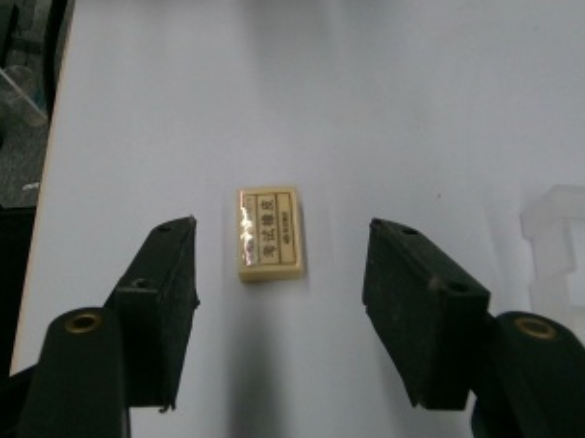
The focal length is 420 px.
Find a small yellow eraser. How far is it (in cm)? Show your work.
Location: (270, 237)
Endpoints: (267, 187), (271, 279)
Size in the image = √((271 − 267)² + (279 − 187)²) = 92 px
Actual size ≈ 3.4 cm
Distance from the camera = focal length × actual size / size in the image = 420 × 3.4 / 92 = 15.5 cm
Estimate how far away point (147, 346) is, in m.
0.072
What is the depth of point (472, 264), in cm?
15.2
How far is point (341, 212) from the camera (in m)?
0.164
